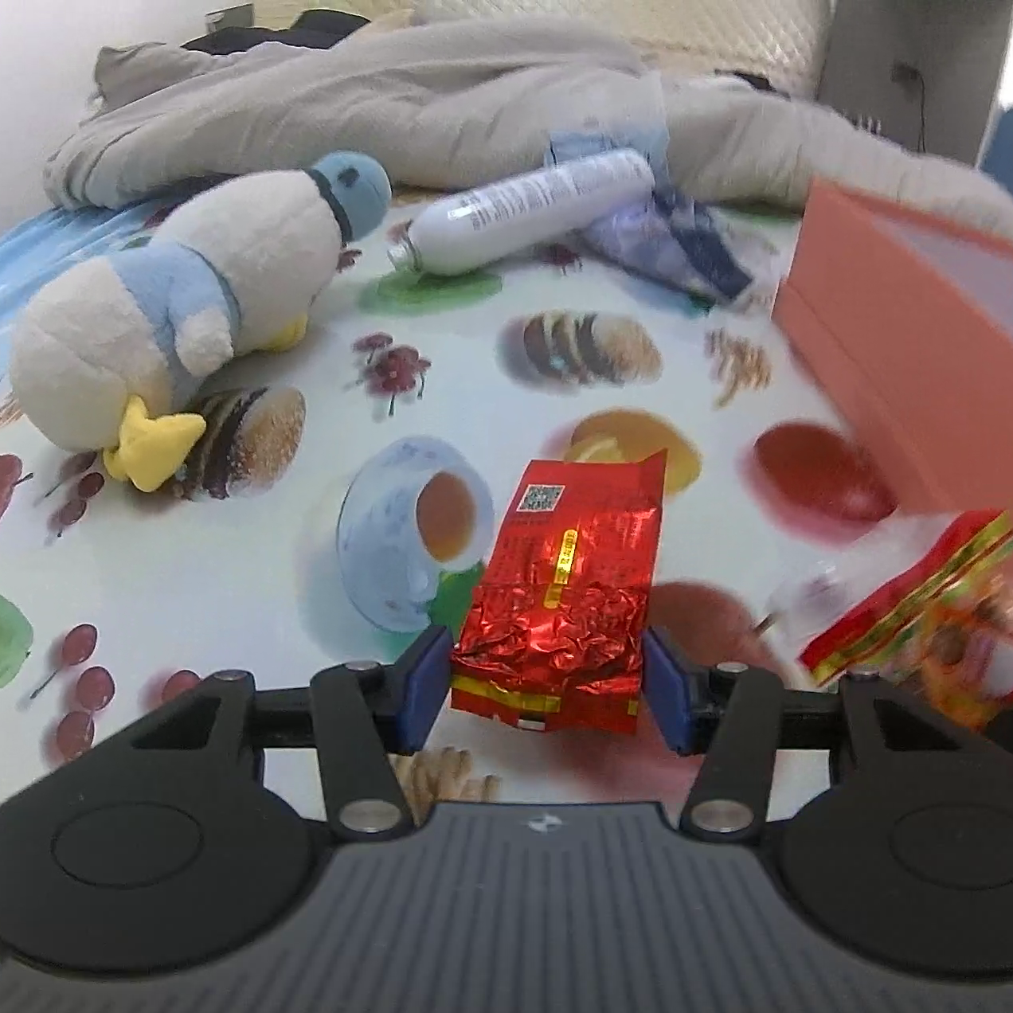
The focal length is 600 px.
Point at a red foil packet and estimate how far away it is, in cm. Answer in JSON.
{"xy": [546, 652], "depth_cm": 15.2}
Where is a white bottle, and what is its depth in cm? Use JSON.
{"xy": [467, 232], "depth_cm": 39.4}
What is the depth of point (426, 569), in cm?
23.4
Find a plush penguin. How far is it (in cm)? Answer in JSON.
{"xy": [117, 343], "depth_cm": 21.0}
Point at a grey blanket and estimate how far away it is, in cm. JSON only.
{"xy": [453, 102], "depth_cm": 54.6}
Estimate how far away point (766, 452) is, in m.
0.308
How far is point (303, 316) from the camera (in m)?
0.330
